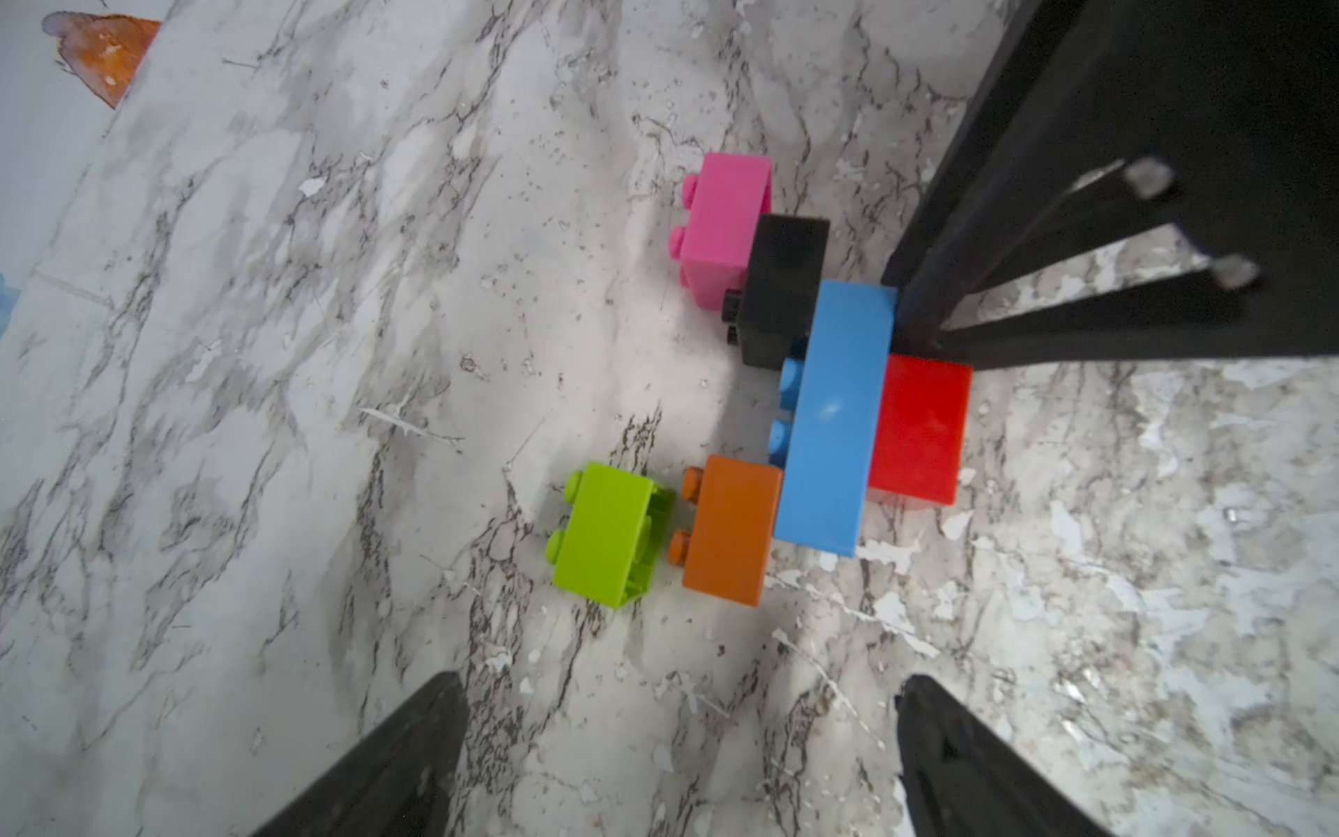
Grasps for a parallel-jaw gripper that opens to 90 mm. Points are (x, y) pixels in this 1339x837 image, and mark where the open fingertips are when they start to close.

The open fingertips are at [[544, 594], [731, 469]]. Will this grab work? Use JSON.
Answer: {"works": false, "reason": "blocked"}

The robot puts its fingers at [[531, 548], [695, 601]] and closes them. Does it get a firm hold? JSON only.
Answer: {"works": false, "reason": "blocked"}

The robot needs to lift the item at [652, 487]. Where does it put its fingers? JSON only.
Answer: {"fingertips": [[625, 644], [631, 428]]}

